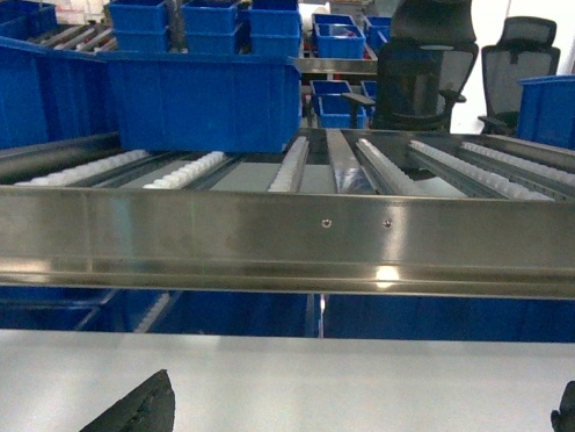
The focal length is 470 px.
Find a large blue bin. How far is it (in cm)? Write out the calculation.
Location: (224, 113)
Opposite edges: (117, 100), (299, 105)
Size in pixels = sqrt((299 - 117)^2 + (105 - 100)^2) = 182 px
Actual size: about 34.7 cm
Depth = focal length * actual size / size in pixels = 470 * 34.7 / 182 = 89.6 cm
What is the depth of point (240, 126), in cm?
89.8
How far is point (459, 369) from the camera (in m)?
0.495
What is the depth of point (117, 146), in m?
0.929
